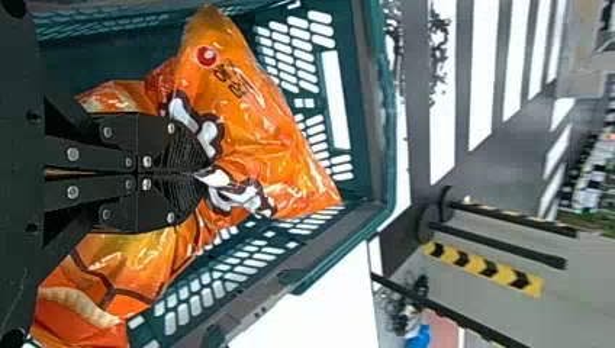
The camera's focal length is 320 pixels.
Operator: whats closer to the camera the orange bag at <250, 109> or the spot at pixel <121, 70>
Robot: I'd say the orange bag at <250, 109>.
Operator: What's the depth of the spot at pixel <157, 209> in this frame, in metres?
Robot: Approximately 0.186 m.
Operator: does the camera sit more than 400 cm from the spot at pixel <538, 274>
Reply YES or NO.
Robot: NO.
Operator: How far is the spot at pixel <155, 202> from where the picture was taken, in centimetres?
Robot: About 18.5 cm.
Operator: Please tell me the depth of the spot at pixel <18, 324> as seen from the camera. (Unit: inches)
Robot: It's 4.6 in away.
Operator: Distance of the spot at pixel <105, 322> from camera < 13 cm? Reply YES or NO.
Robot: NO.
